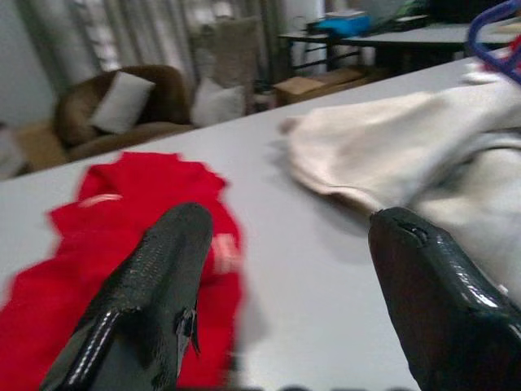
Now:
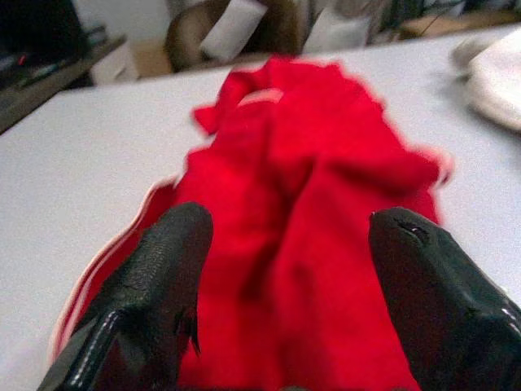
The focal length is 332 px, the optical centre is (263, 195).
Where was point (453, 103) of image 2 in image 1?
[282, 170]
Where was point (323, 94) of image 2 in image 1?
[161, 184]
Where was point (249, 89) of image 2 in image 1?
[103, 184]
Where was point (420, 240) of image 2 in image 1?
on the gripper
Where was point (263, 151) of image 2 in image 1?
[83, 260]
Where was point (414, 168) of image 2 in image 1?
hidden
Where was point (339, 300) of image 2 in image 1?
out of view
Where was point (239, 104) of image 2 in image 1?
[82, 206]
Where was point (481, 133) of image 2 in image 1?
[297, 197]
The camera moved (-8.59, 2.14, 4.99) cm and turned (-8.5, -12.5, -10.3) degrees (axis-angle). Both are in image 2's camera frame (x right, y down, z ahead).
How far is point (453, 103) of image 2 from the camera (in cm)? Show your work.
Match in image 1: (282, 170)
Lens distortion: small
With the camera's turn undone = (282, 170) rotated by (8.5, 12.5, 10.3) degrees = (367, 128)
Shift in x = 367 − 453 = -86 px
Pixels from centre = 367 − 263 = 104 px
Depth = (focal length × move right − pixels from centre × move ahead) / shift = (332 × (-8.59) − 104 × 4.99) / (-86) = (-2851.88 − 518.96) / (-86) = -3370.84 / (-86) = 39.2 cm
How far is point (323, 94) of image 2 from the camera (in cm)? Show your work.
Match in image 1: (161, 184)
Lens distortion: small
With the camera's turn undone = (161, 184) rotated by (8.5, 12.5, 10.3) degrees = (243, 124)
Shift in x = 243 − 323 = -80 px
Pixels from centre = 243 − 263 = -20 px
Depth = (focal length × move right − pixels from centre × move ahead) / shift = (332 × (-8.59) − (-20) × 4.99) / (-80) = (-2851.88 − (-99.8)) / (-80) = -2752.08 / (-80) = 34.4 cm
